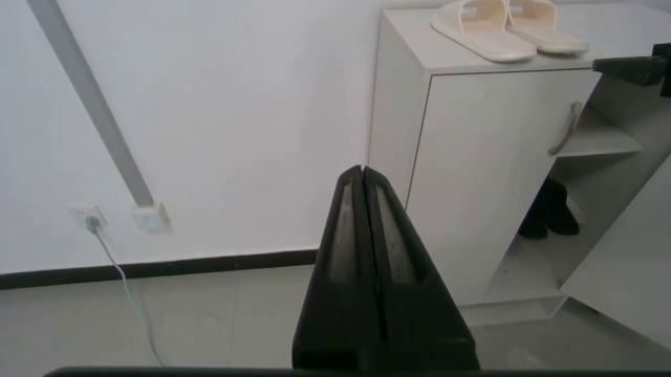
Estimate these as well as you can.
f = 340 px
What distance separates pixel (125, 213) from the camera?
about 30.3 inches
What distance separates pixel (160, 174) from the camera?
about 28.3 inches
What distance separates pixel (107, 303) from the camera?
about 34.1 inches
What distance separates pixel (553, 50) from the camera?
about 15.7 inches
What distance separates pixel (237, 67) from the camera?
about 23.7 inches
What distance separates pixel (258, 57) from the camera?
about 23.5 inches
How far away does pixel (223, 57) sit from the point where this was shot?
about 23.2 inches
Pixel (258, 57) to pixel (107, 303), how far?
about 29.0 inches
